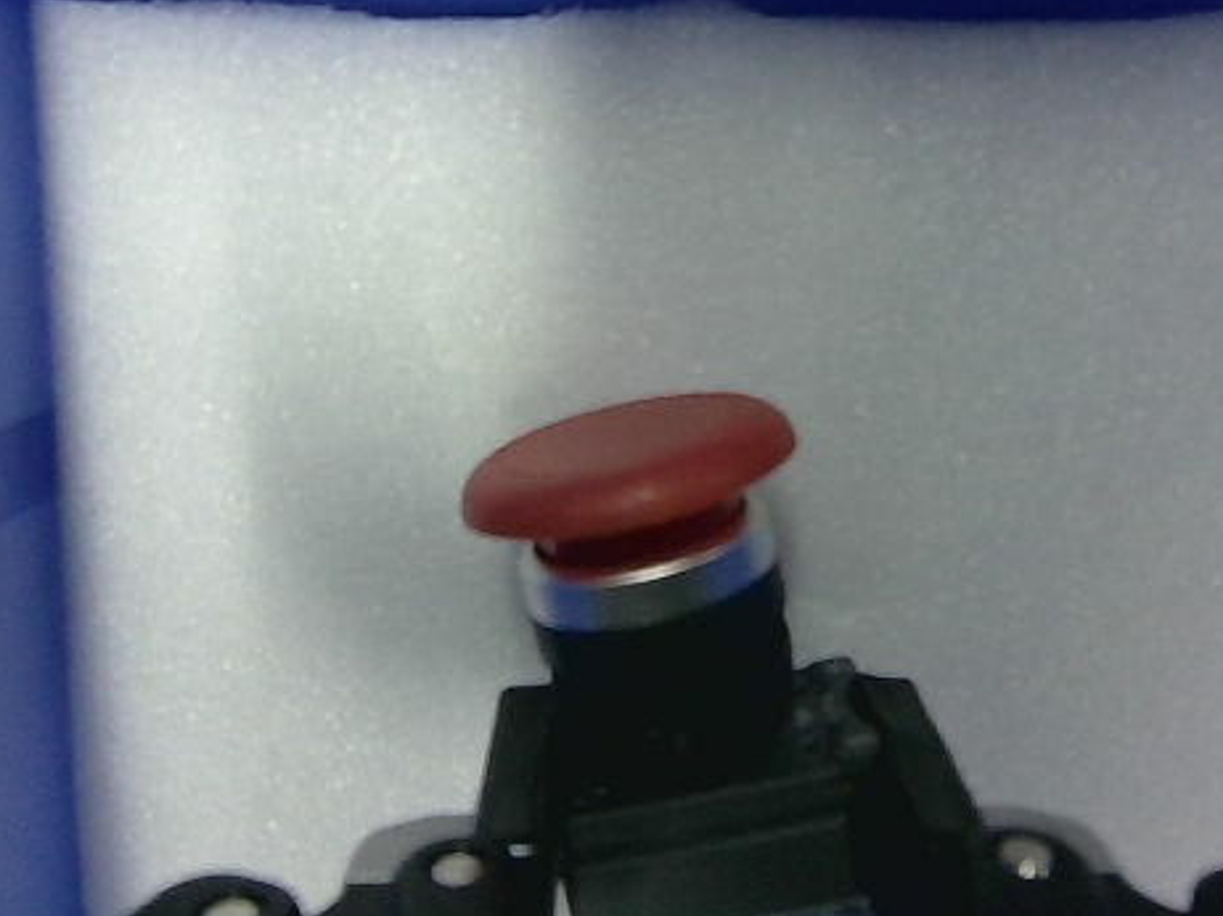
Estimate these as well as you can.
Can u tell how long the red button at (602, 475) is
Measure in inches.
1.4 in
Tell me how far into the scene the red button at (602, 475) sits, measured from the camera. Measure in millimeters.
138 mm
